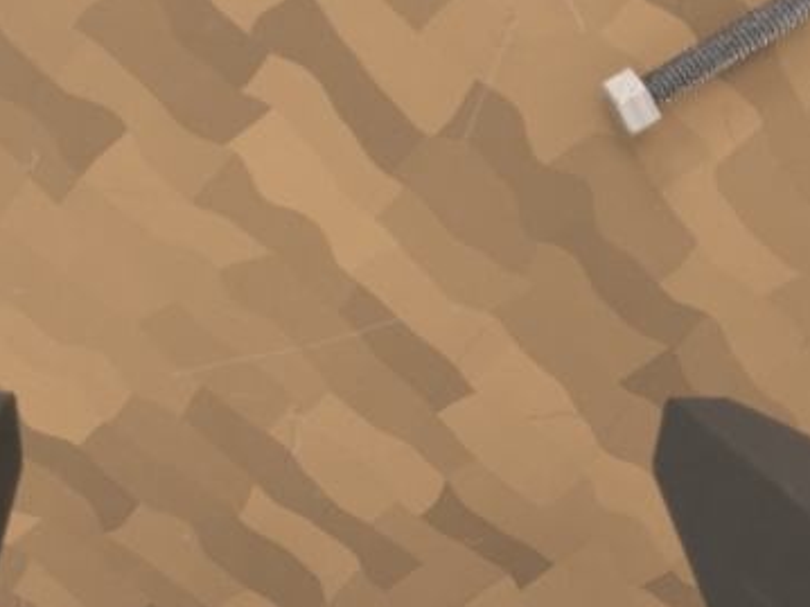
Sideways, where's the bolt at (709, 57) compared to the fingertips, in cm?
right by 8.3 cm
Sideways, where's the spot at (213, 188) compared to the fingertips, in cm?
left by 2.2 cm
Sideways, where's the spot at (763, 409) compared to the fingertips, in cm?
right by 11.7 cm
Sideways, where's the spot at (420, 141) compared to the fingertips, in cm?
right by 2.5 cm
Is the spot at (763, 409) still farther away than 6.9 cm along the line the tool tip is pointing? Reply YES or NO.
YES
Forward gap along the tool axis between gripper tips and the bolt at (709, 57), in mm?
approx. 97 mm
